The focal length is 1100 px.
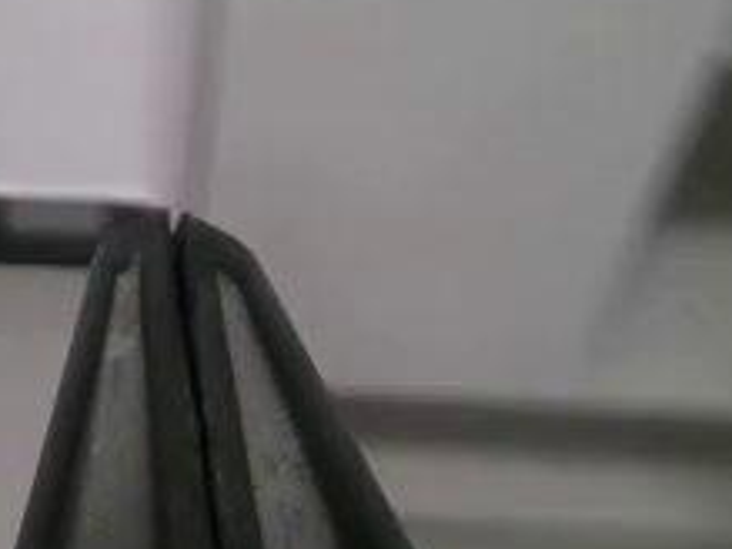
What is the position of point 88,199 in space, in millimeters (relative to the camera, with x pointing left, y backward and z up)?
(221, -852, 61)

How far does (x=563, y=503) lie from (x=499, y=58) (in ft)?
1.26

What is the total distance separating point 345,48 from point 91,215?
38.8cm

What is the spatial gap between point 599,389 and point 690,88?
20.8 cm

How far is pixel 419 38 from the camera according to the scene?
1.763 feet

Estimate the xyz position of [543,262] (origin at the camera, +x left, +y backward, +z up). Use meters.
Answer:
(-0.091, -0.640, 0.006)

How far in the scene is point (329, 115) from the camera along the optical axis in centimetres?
55.4

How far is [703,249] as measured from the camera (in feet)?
2.72

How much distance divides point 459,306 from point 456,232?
5.5cm

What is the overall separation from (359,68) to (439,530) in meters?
0.37

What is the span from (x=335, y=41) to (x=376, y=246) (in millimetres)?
127

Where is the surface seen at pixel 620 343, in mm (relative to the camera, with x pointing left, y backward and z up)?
(-152, -747, -44)

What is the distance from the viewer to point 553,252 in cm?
63.8

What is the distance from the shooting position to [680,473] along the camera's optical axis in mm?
858

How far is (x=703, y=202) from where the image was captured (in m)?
0.87

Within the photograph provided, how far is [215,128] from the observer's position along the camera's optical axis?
544 millimetres

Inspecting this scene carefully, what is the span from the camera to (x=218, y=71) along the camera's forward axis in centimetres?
52.5

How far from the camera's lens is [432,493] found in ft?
2.60
